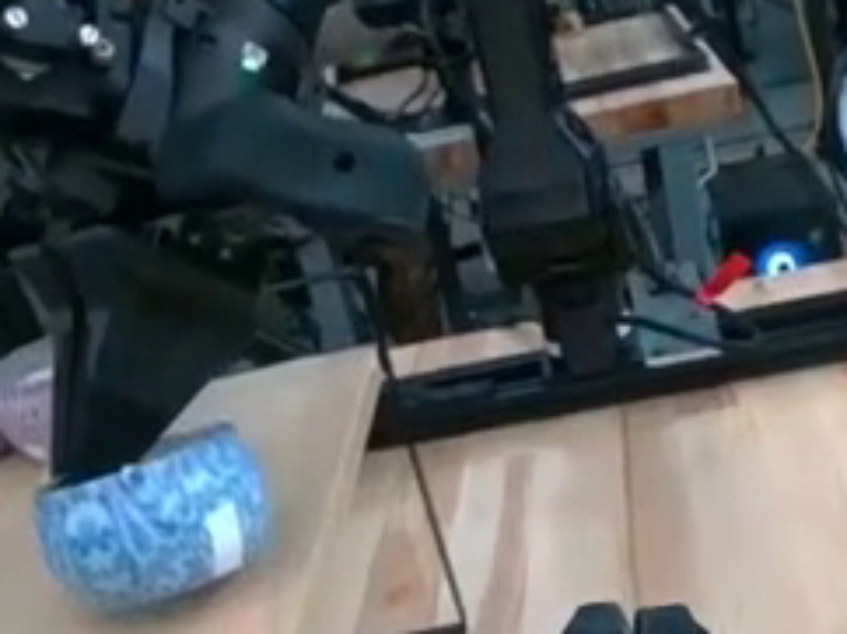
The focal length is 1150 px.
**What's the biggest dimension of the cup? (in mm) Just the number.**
60

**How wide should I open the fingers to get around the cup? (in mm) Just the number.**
38

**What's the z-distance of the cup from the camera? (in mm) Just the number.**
294

